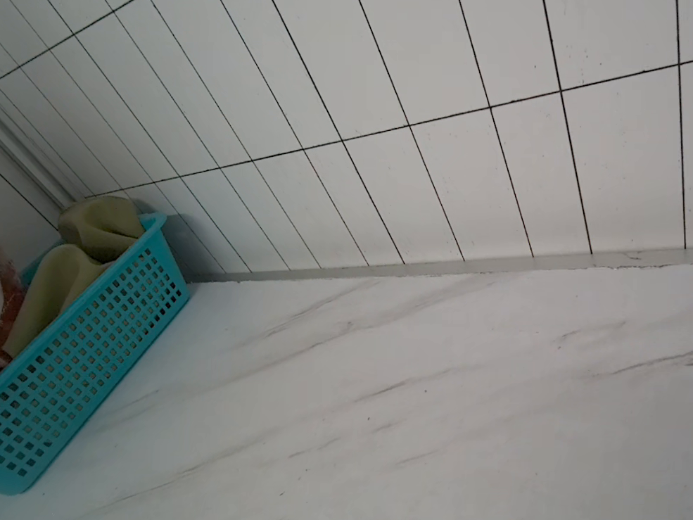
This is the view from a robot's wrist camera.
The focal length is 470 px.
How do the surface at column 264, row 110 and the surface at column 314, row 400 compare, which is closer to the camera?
The surface at column 314, row 400.

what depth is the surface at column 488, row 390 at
About 34.0 cm.

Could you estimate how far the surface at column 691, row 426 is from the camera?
About 24.1 cm.

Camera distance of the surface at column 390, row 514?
About 31.0 cm.

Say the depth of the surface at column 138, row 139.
About 63.4 cm.

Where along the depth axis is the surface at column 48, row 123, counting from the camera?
About 71.2 cm.

